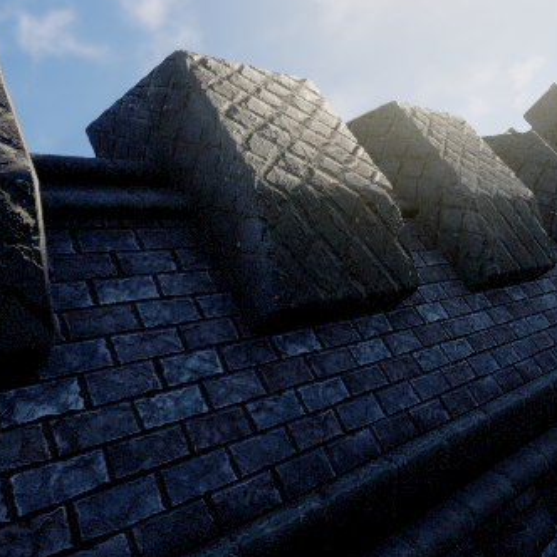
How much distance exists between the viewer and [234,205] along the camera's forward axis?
116 inches

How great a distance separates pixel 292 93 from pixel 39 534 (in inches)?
123

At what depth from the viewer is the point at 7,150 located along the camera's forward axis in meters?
1.92

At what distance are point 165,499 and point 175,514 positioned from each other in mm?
65

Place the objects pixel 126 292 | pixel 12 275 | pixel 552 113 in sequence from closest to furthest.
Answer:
1. pixel 12 275
2. pixel 126 292
3. pixel 552 113

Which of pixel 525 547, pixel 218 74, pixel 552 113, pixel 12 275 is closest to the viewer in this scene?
pixel 12 275

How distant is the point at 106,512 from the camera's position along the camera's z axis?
198cm

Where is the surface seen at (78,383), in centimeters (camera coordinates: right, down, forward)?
(-83, 43, 217)

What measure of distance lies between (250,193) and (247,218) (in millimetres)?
137

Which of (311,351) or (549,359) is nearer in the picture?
(311,351)

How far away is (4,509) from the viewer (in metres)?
1.77

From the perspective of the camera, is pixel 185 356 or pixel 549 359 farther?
pixel 549 359

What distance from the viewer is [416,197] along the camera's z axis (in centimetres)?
498

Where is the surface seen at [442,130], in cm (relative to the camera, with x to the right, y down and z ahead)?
(153, -145, 529)

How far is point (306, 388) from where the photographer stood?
9.73ft

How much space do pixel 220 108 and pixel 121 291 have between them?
1267 millimetres

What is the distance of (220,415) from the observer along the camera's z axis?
2.53 m

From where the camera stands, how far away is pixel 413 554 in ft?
9.41

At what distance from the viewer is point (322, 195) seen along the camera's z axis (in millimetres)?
3234

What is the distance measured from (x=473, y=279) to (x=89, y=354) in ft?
11.3

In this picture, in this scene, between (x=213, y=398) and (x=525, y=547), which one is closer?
(x=213, y=398)

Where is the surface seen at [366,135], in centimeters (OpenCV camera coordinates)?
(82, -141, 526)

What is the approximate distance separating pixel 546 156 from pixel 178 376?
6.42m
